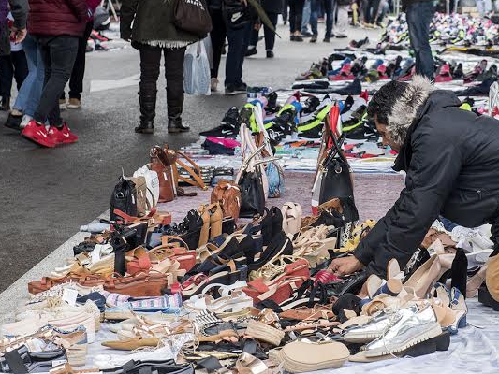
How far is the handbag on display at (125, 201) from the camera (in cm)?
707.4
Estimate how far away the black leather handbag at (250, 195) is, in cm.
743.4
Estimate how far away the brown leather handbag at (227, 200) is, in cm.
709.8
